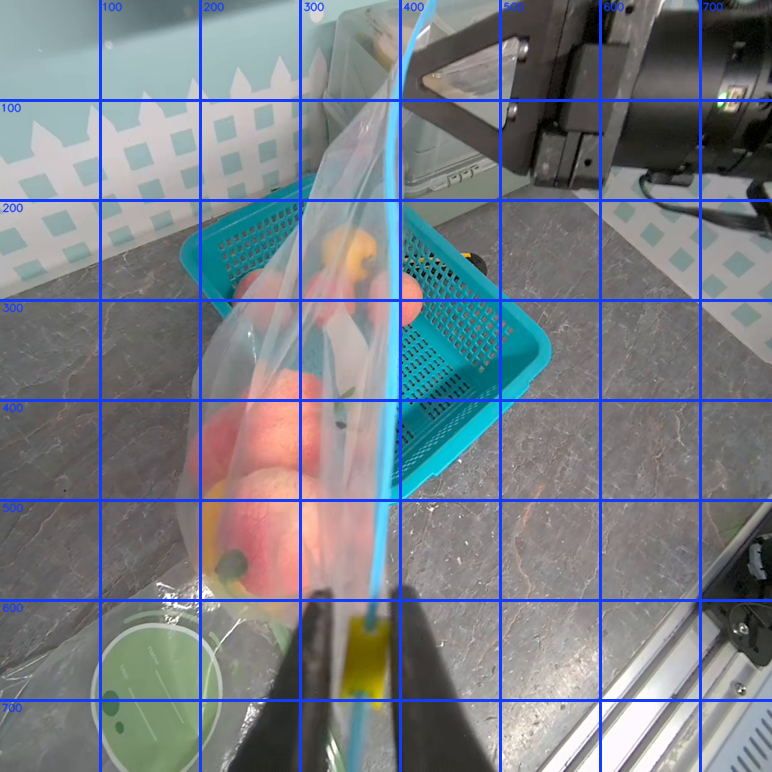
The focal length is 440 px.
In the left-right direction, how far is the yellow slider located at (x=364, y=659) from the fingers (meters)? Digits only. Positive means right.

+0.001

